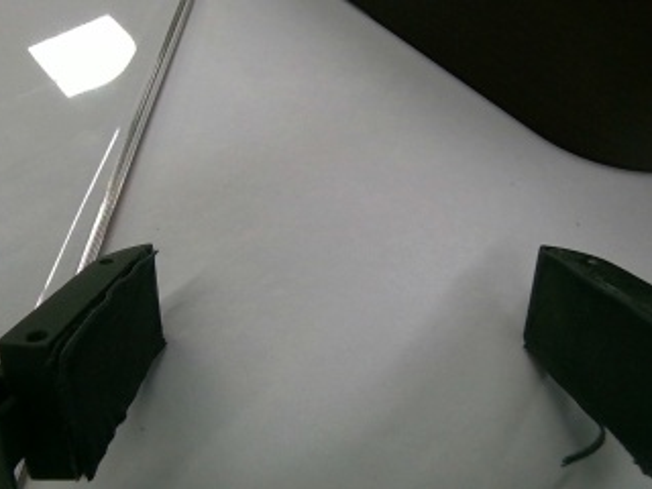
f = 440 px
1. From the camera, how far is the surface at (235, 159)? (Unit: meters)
Roughly 0.122 m.
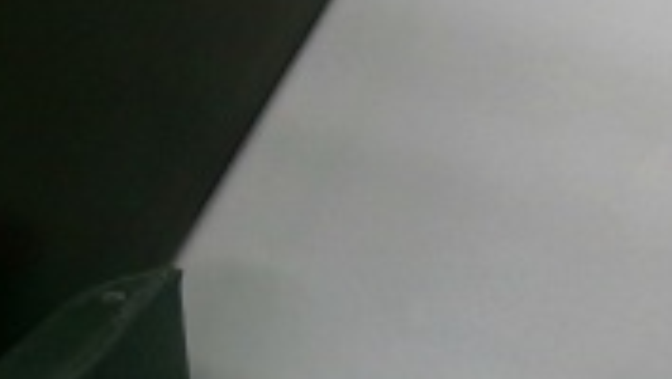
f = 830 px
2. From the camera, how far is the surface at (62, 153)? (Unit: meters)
Roughly 0.083 m.
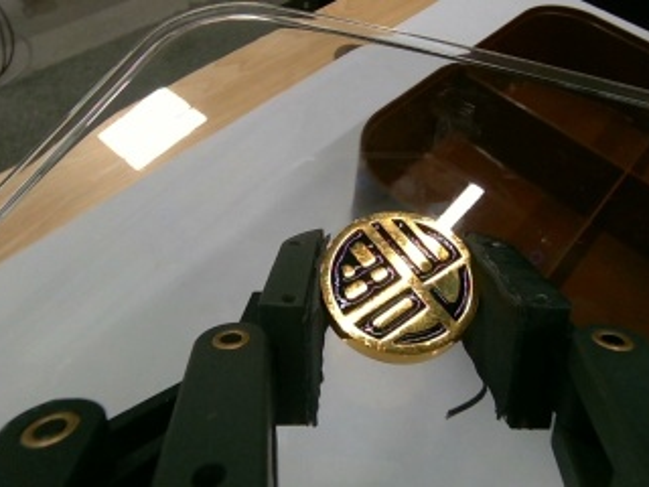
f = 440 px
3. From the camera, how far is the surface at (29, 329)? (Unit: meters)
Roughly 0.246 m.
